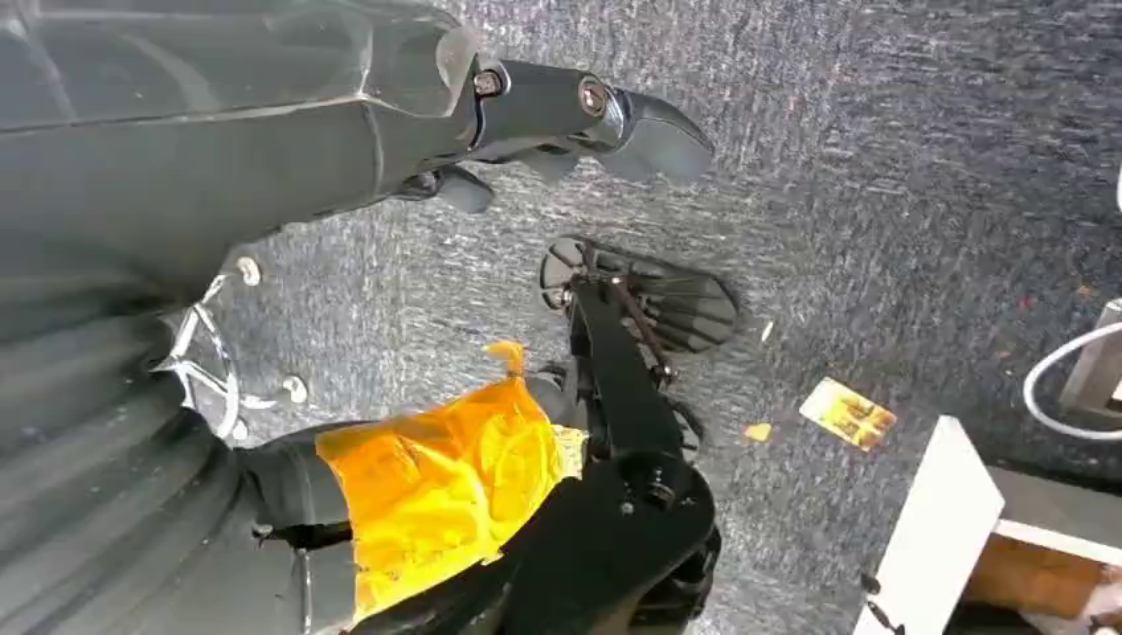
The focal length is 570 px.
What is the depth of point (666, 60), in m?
0.587
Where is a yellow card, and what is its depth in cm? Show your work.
Location: (847, 414)
Edge pixels: (811, 393), (884, 436)
Span in pixels = √((884 - 811)² + (436 - 393)²) = 85 px
Real span ≈ 9.0 cm
Distance from the camera = focal length · real span / span in pixels = 570 · 9.0 / 85 = 60.4 cm
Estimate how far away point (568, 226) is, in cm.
68.4
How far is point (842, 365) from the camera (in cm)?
61.6
